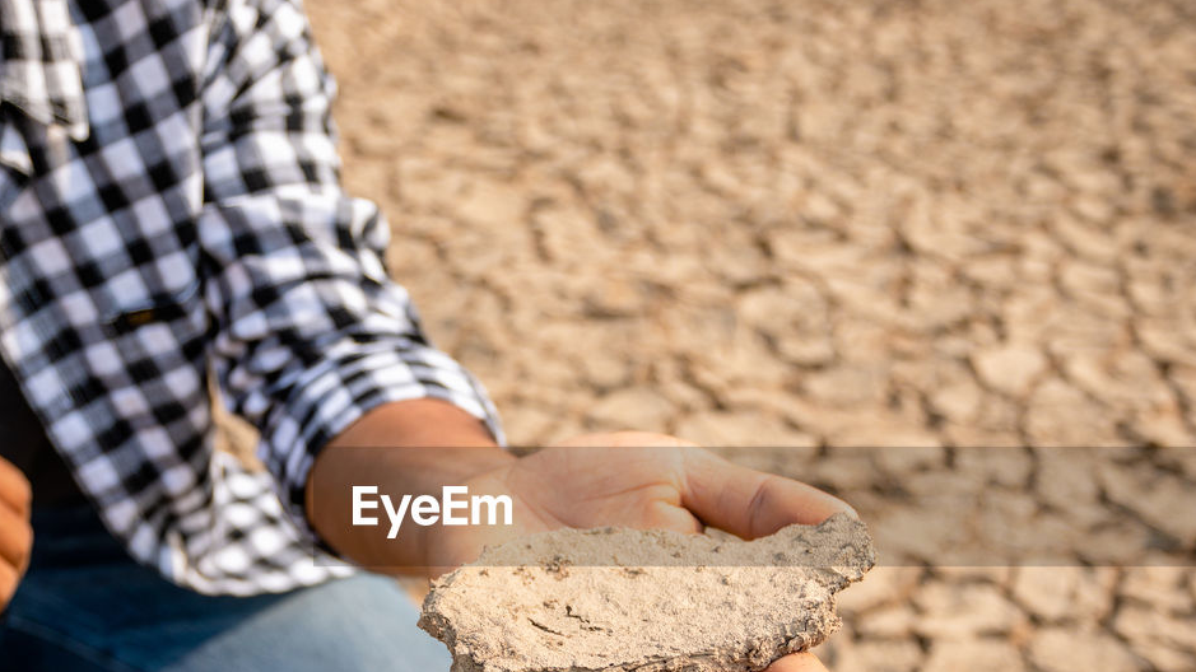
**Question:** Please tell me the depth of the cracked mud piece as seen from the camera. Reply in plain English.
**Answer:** That's 60.2 cm.

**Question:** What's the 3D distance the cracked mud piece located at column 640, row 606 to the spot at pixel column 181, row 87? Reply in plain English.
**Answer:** About 28.8 cm apart.

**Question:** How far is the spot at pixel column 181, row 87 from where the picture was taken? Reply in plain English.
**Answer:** It's roughly 63.8 cm from the lens.

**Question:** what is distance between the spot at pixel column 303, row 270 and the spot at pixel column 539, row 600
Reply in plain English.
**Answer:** 17.5 cm or so.

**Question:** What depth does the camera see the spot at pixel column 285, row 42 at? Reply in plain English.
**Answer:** Depth: 66.3 cm.

